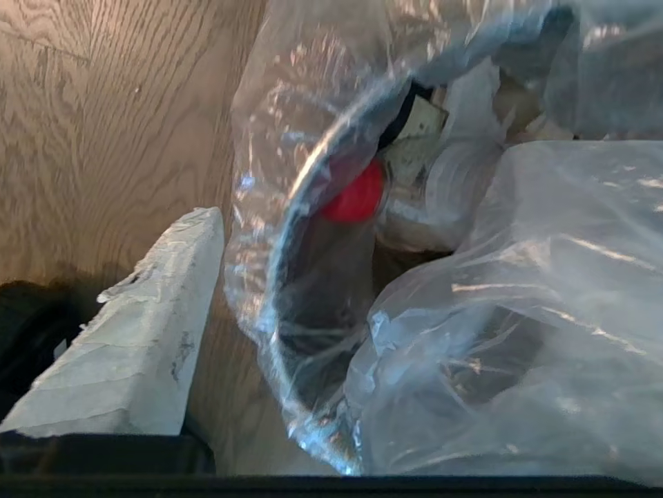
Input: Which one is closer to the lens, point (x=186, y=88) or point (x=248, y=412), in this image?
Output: point (x=186, y=88)
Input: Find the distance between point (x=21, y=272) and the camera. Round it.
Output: approximately 54 centimeters
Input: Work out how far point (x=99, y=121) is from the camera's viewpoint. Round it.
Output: approximately 45 centimeters
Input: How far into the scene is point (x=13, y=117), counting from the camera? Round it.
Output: approximately 46 centimeters
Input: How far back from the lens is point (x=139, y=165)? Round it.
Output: approximately 47 centimeters
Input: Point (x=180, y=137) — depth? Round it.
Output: approximately 45 centimeters
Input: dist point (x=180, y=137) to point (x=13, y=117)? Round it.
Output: approximately 18 centimeters
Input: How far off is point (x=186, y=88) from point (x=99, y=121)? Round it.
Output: approximately 10 centimeters
